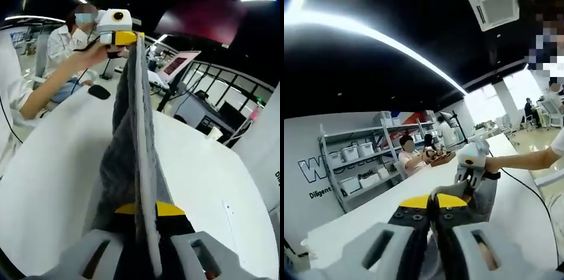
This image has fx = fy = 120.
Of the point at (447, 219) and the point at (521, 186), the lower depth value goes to the point at (447, 219).
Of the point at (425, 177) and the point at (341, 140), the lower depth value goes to the point at (425, 177).
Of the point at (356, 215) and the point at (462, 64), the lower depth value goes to the point at (356, 215).
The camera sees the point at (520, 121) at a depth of 183.1 inches.
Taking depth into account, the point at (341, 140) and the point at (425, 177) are 89.3 inches apart.
